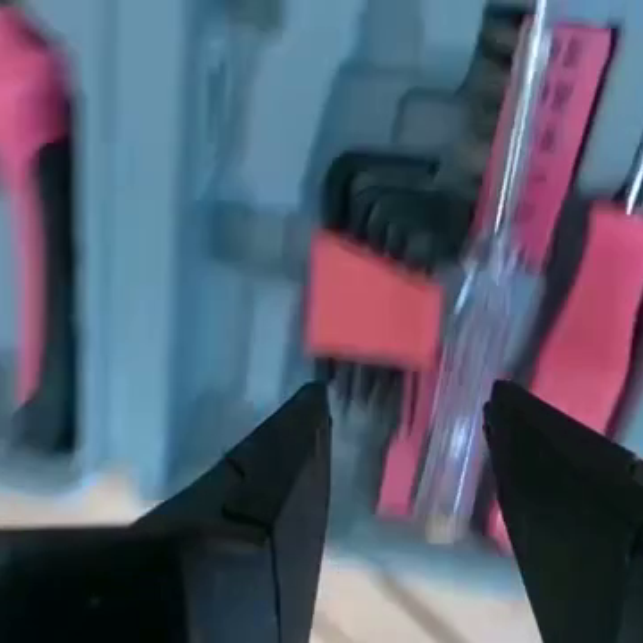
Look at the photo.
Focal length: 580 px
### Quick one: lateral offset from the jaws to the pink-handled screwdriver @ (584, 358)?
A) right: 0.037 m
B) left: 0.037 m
A

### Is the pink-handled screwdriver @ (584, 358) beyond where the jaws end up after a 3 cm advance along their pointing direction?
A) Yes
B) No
B

